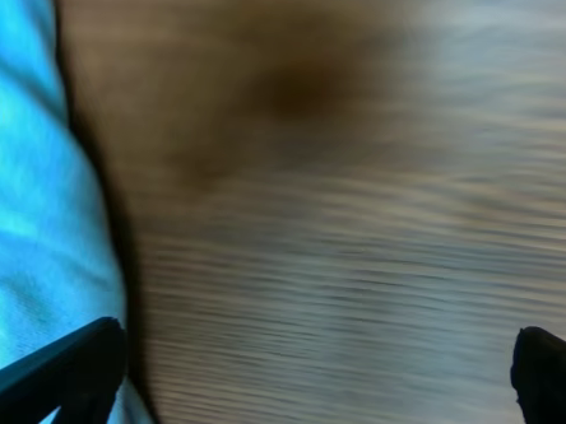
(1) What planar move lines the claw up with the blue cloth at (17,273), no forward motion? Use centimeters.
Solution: left 8.7 cm, then up 0.0 cm
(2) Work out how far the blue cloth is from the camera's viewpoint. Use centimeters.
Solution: 11.8 cm
